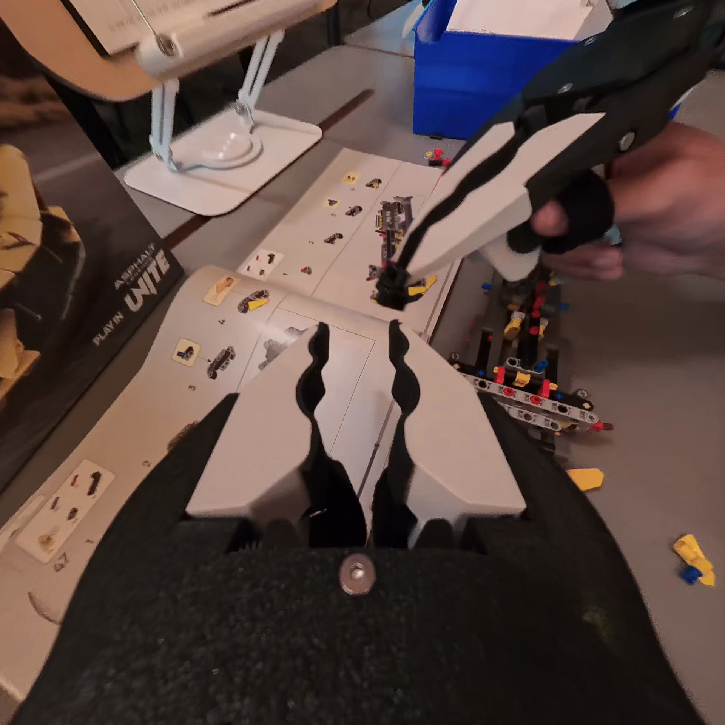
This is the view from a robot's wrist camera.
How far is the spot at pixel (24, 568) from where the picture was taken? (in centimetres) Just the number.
17.6
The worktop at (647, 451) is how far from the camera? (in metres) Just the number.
0.203
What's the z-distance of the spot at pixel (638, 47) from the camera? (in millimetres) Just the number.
128
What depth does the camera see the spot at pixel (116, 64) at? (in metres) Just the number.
0.212
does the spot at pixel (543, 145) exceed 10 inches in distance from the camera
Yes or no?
No.
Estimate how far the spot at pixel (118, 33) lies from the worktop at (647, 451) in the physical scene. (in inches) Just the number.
17.9
